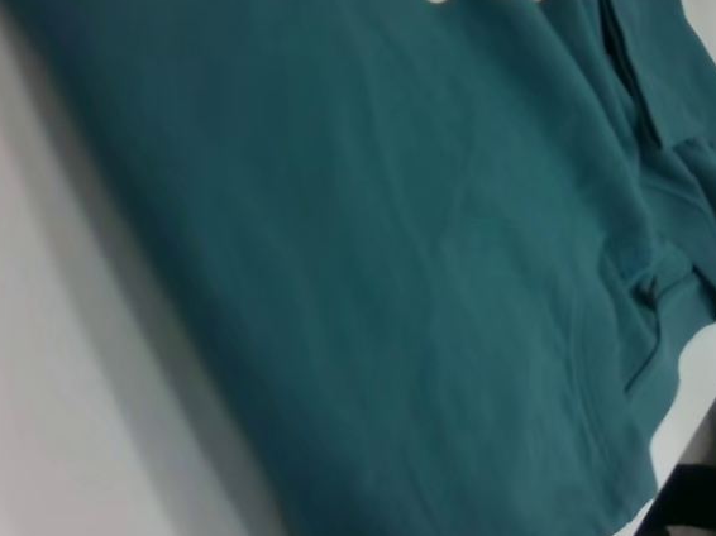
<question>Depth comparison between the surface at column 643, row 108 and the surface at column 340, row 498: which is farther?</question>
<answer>the surface at column 643, row 108</answer>
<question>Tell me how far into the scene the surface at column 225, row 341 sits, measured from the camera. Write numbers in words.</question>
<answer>seven inches</answer>
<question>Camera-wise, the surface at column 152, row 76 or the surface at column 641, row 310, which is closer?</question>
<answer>the surface at column 152, row 76</answer>
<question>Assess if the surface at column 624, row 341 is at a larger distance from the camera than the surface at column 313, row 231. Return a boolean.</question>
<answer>true</answer>
